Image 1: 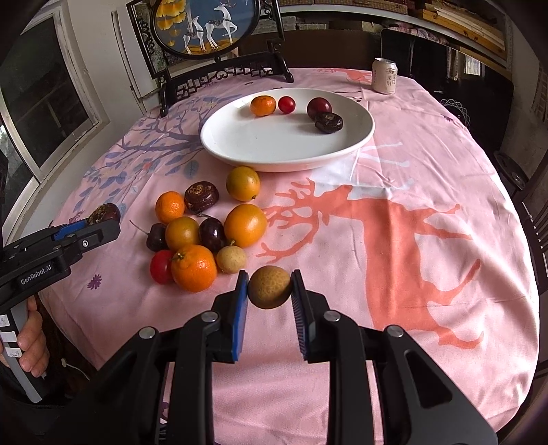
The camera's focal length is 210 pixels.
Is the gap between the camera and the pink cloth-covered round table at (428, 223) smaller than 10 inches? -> yes
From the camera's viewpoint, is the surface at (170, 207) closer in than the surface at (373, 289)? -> no
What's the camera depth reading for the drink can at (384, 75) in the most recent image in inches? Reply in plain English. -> Its depth is about 14.0 inches.
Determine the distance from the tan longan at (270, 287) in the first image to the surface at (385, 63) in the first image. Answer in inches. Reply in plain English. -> Roughly 21.3 inches in a straight line.
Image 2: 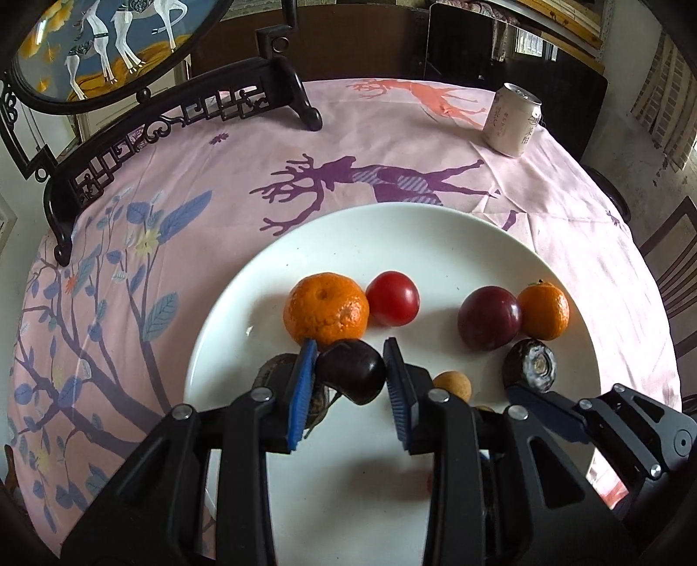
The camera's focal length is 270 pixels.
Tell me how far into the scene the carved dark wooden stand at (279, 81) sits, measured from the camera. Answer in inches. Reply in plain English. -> I'd estimate 10.8 inches.
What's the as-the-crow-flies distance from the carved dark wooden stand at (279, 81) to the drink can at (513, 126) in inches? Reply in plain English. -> They're about 11.9 inches apart.
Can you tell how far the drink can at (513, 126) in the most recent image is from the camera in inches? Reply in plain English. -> The camera is 9.6 inches from the drink can at (513, 126) in the most recent image.
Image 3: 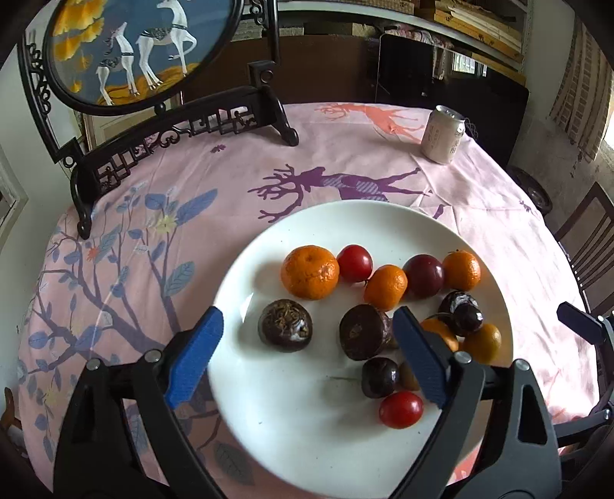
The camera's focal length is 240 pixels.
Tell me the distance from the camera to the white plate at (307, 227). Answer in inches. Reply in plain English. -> Roughly 8.6 inches from the viewpoint.
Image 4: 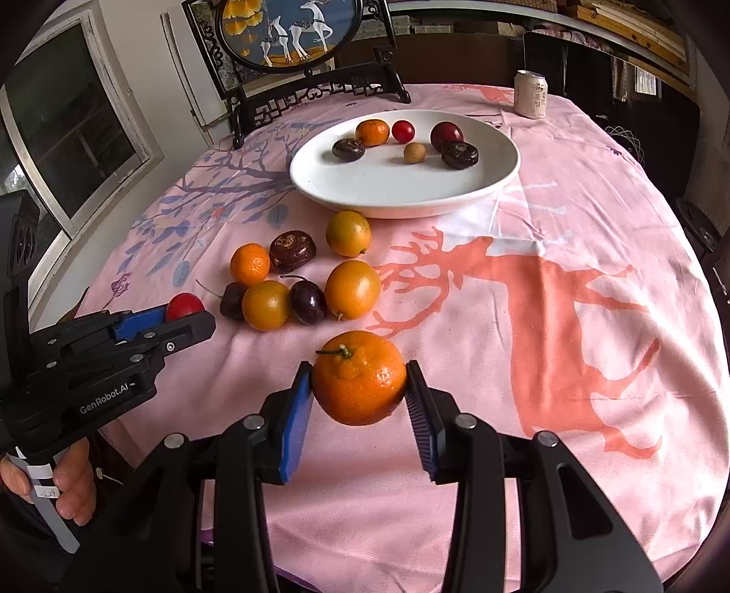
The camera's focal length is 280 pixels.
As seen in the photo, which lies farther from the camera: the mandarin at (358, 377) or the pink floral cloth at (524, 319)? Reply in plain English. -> The pink floral cloth is the more distant one.
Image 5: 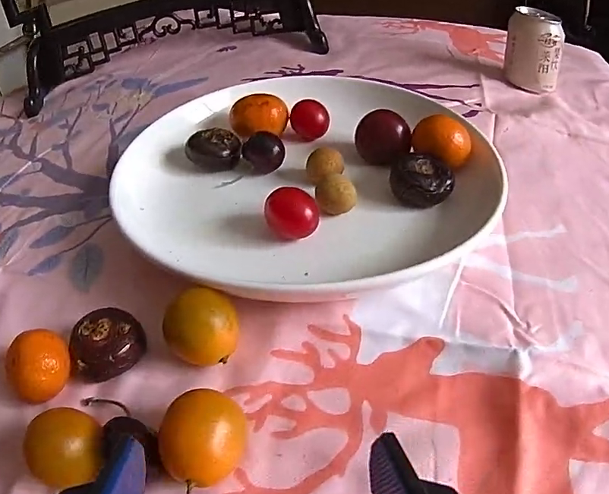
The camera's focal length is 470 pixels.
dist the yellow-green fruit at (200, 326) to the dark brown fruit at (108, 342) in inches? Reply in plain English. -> Straight line: 2.0 inches.
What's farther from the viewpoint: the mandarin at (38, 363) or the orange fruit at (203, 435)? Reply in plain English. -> I'd go with the mandarin.
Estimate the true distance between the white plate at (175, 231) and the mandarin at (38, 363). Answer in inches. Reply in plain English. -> Roughly 4.8 inches.
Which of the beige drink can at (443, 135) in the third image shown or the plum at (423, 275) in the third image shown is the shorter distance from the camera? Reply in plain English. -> Should be the plum.
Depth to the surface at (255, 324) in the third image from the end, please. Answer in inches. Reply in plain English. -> It's about 6.9 inches away.
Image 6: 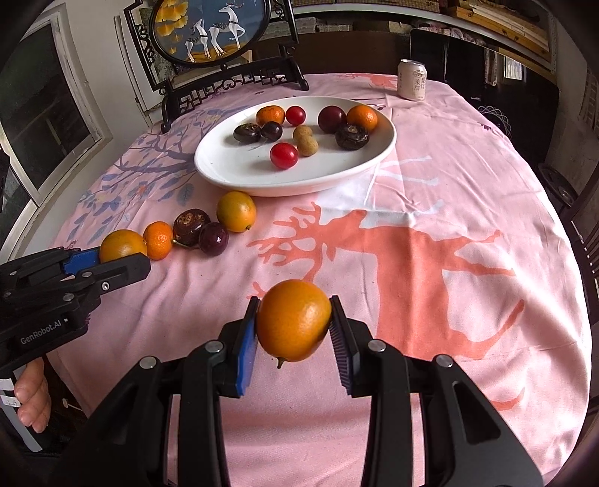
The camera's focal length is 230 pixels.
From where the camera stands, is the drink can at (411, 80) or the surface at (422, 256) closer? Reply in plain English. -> The closer one is the surface at (422, 256).
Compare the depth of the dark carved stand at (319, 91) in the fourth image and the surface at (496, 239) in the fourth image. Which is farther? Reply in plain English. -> The more distant is the dark carved stand at (319, 91) in the fourth image.
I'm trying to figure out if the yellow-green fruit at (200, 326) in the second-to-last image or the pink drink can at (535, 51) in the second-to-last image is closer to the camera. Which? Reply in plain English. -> The closer one is the yellow-green fruit.
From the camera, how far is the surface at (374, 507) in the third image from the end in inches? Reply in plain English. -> Estimated at 4.5 inches.
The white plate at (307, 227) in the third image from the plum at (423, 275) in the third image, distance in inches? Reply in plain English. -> Around 4.4 inches.
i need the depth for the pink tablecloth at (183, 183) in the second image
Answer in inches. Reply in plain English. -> Estimated at 9.4 inches.
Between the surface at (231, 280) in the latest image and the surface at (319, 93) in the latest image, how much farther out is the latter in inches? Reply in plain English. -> About 10.1 inches further away.
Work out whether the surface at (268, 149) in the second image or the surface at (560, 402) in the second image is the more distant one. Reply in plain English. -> The surface at (268, 149) in the second image lies farther out.
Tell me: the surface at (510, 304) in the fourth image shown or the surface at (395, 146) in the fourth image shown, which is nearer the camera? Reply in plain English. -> The surface at (510, 304) in the fourth image shown is nearer.
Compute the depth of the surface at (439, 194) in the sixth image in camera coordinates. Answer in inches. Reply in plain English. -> Looks like 8.0 inches.
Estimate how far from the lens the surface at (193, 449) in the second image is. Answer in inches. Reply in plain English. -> The camera is 2.2 inches from the surface at (193, 449) in the second image.
